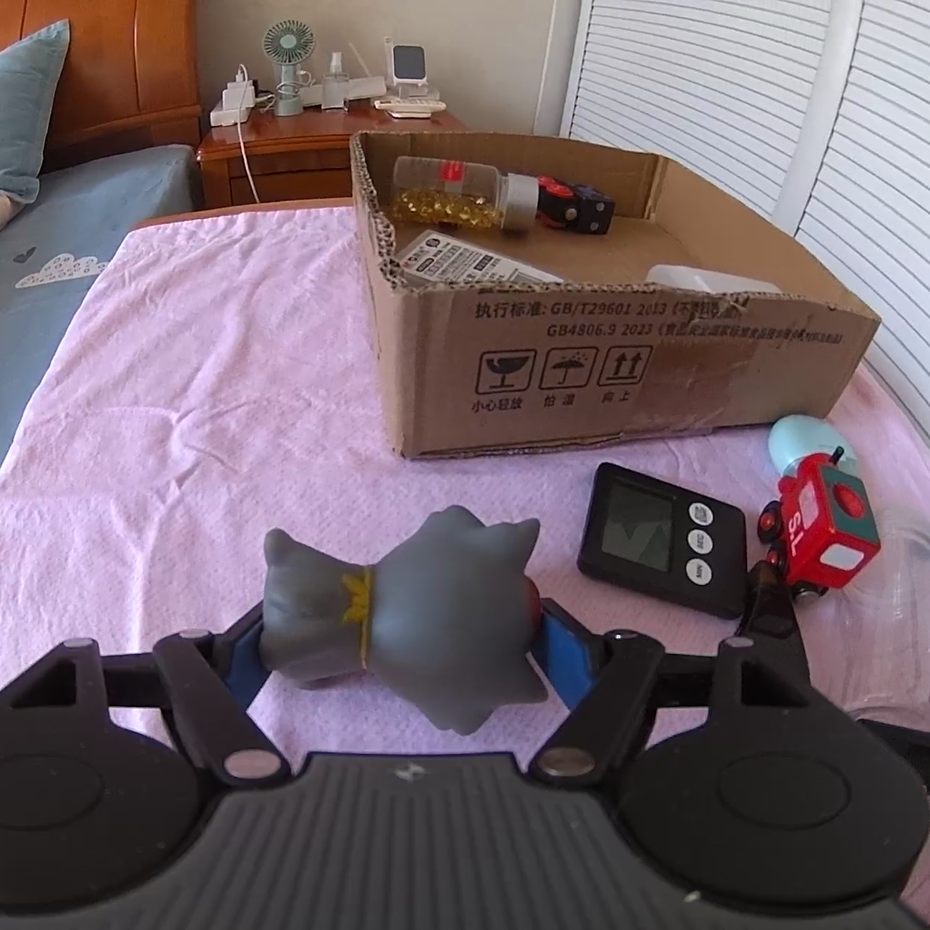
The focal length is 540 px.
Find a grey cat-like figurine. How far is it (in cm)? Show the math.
Pixel: (445, 614)
Opposite edges: (263, 629), (540, 616)
Apparent span = √((540 − 263)² + (629 − 616)²) = 277 px
Actual span ≈ 6.7 cm
Depth = focal length × actual span / apparent span = 540 × 6.7 / 277 = 13.1 cm
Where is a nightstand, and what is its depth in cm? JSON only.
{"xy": [298, 156], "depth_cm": 73.9}
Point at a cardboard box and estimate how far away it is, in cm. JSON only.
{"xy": [604, 356], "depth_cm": 18.0}
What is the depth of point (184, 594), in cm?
16.7
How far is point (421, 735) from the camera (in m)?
0.14
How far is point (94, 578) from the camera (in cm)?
16.8
